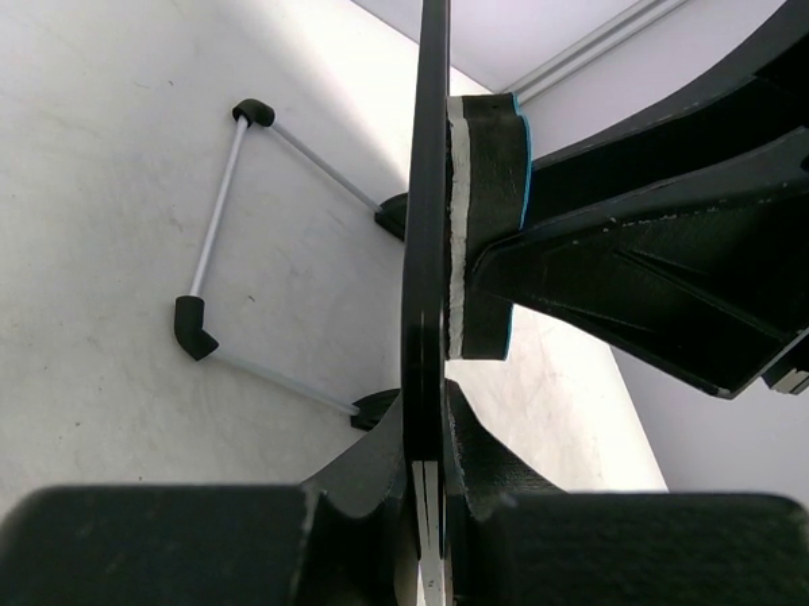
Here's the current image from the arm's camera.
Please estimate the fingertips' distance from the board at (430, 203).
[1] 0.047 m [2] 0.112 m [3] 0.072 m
3
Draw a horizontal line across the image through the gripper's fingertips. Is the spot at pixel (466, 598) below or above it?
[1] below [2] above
1
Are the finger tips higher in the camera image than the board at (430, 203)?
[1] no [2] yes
1
